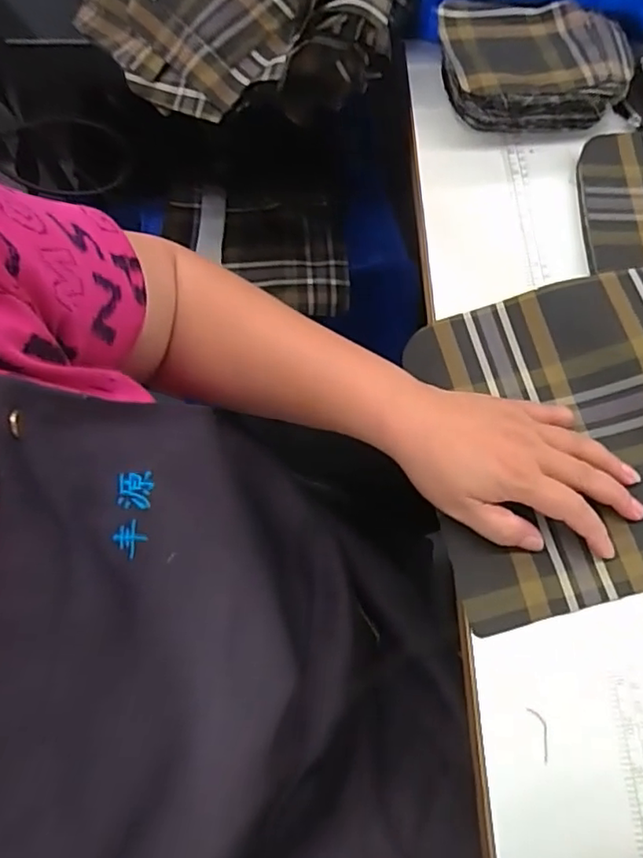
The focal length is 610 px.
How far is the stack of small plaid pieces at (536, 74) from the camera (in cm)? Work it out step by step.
Edges: (442, 65), (635, 65)
Real size ≈ 18.5 cm
Apparent size = 635 - 442 = 193 px
Depth = focal length · real size / apparent size = 610 · 18.5 / 193 = 58.5 cm
